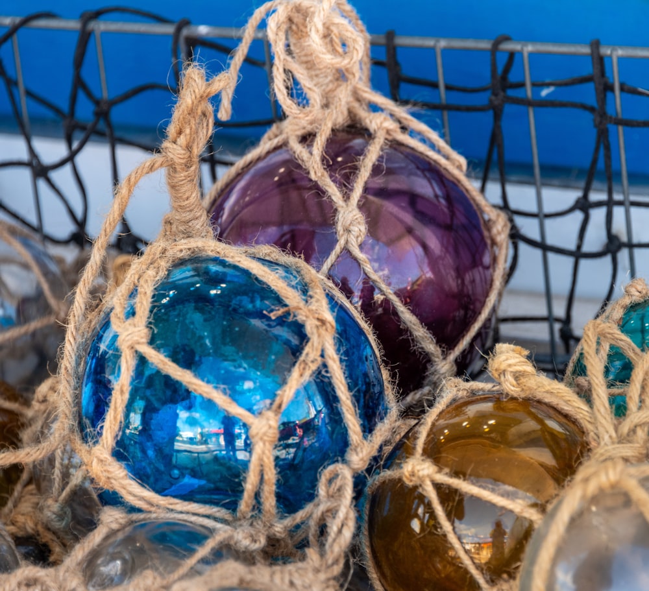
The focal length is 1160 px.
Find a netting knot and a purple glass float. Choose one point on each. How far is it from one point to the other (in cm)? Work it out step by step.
Netting knot: at (351, 224), depth ≈ 40.7 cm
Purple glass float: at (394, 241), depth ≈ 41.7 cm
Offset across the image ≈ 1.7 cm
Depth offset = 41.7 − 40.7 = 1.0 cm
Distance = √(offset across the image² + depth offset²) = √(1.7² + 1.0²) = 2.0 cm
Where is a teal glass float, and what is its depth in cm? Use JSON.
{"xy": [239, 366], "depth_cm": 35.5}
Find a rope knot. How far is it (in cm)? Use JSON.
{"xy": [511, 366], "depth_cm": 36.7}
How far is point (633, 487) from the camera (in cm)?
31.4
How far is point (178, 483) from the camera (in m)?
0.361
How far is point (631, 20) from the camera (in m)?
0.617
